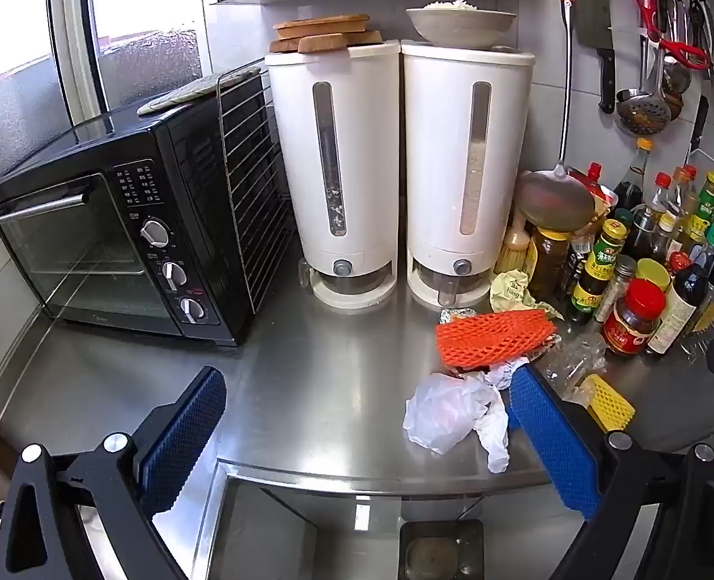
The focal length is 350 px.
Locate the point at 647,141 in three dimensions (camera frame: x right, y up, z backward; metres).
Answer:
(0.486, 0.242, -0.390)

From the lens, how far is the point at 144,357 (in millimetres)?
510

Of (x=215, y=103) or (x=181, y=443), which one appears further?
(x=215, y=103)

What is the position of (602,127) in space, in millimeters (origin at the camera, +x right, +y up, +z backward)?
(441, 286, -461)

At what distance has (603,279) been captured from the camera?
42.9 cm

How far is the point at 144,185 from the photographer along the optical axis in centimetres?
32.5

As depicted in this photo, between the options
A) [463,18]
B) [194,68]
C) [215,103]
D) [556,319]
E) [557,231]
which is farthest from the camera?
[194,68]

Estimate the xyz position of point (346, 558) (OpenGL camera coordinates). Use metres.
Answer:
(-0.042, -0.842, -0.853)

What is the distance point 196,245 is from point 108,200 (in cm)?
13.7

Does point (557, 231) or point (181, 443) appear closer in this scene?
point (181, 443)

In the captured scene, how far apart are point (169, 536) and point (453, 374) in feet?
1.451

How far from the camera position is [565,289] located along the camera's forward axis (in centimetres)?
52.0

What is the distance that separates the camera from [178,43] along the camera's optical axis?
55.1cm

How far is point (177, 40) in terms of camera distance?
1.789 feet

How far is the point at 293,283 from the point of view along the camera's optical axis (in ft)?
2.062

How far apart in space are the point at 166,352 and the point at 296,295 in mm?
250

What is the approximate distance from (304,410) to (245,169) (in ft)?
1.105

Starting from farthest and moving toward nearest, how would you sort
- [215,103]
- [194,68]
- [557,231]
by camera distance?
[194,68]
[557,231]
[215,103]

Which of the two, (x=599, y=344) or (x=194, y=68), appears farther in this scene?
(x=194, y=68)

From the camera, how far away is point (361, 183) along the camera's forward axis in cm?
41.4

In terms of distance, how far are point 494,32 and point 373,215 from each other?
0.285 metres

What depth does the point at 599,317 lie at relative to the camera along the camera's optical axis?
488mm

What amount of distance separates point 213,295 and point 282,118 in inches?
9.66
